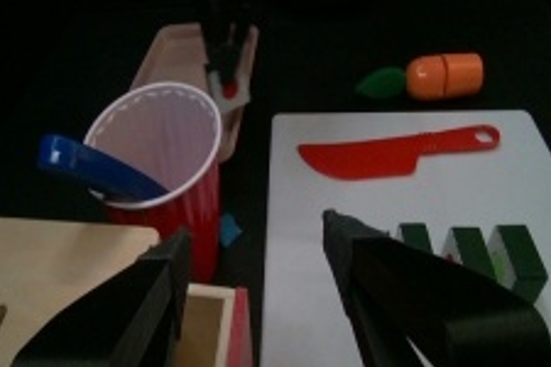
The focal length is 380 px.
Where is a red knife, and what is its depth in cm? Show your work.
Location: (395, 155)
Opposite edges: (309, 165), (499, 143)
Size in pixels = sqrt((499 - 309)^2 + (165 - 143)^2) = 191 px
Actual size ≈ 17.2 cm
Depth = focal length * actual size / size in pixels = 380 * 17.2 / 191 = 34.2 cm
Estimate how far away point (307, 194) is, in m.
0.334
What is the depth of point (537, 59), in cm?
41.0
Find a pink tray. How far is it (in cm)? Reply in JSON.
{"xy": [177, 55], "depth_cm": 48.1}
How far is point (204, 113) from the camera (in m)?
0.266
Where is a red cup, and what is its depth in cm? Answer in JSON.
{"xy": [167, 130], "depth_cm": 29.0}
